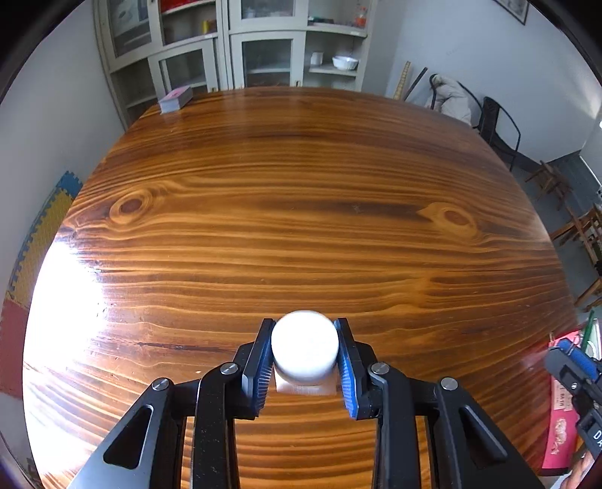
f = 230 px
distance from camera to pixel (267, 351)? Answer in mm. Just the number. 96
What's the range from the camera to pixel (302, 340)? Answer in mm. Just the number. 98
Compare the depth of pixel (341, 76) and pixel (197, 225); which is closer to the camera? pixel (197, 225)
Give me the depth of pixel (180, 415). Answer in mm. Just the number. 63
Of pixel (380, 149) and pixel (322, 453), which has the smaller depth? pixel (322, 453)
